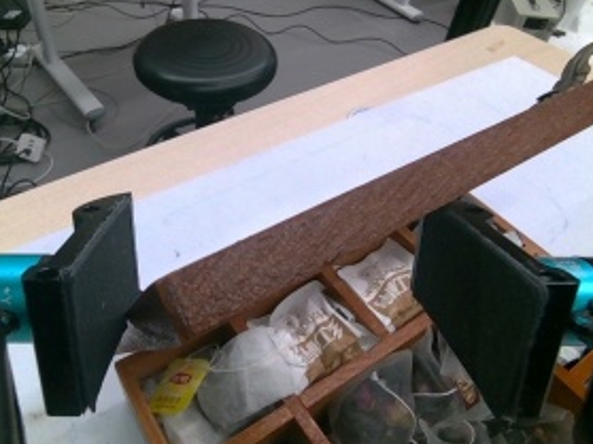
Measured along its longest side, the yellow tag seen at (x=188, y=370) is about 0.03 metres.
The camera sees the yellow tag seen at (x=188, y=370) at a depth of 0.24 metres.
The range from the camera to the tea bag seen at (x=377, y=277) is 0.28 metres.
